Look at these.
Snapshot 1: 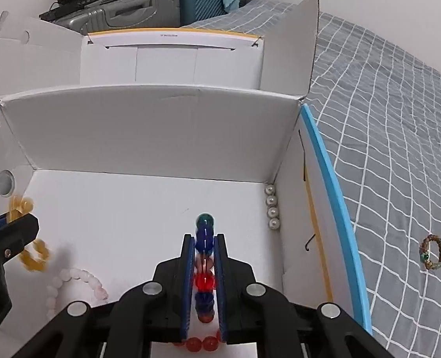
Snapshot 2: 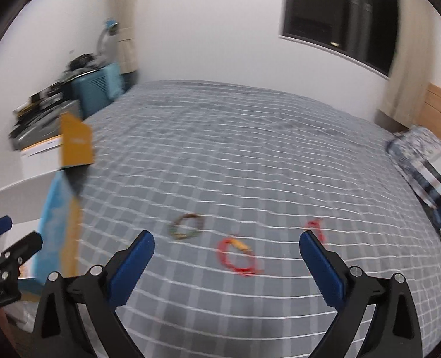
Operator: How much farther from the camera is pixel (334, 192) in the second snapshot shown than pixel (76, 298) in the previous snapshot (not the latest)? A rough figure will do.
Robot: 26 centimetres
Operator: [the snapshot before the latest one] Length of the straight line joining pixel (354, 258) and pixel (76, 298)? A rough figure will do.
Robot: Around 23 centimetres
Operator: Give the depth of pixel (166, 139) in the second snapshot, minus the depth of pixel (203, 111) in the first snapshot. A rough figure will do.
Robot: 39 centimetres
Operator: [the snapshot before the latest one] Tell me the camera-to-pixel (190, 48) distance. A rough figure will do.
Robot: Around 38 centimetres
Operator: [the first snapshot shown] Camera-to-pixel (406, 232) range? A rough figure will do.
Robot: Around 25 centimetres
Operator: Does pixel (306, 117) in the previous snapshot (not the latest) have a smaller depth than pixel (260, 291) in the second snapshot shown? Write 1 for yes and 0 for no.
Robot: 1
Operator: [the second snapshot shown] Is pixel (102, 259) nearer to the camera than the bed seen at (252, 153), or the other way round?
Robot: Pixel (102, 259)
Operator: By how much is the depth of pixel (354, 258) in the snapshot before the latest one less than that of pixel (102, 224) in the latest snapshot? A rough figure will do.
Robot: 19 centimetres
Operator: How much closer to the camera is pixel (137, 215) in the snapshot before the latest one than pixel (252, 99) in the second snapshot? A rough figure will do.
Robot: 65 centimetres
